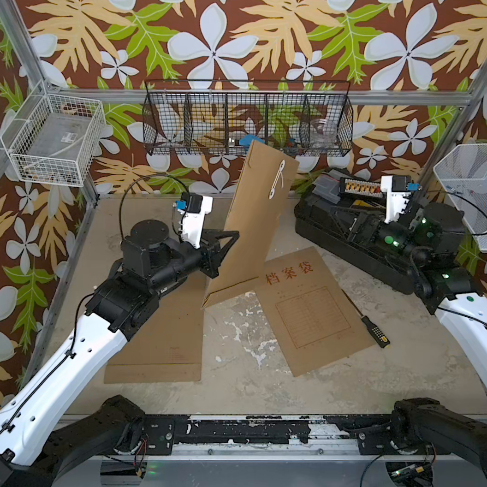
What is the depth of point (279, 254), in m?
1.066
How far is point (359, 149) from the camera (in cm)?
111.3
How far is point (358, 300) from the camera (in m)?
0.975
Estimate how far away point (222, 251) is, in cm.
63.6
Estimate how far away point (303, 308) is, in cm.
95.0
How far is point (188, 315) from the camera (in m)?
0.938
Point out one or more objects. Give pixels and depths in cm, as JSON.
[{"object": "black wire basket", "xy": [228, 117], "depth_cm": 98.5}, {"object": "black yellow screwdriver", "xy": [383, 341], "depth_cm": 86.9}]
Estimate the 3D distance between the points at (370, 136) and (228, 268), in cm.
71.2
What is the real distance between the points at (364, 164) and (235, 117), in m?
0.484
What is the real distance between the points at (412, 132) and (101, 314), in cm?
104.0
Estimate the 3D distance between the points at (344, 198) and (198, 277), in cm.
54.8
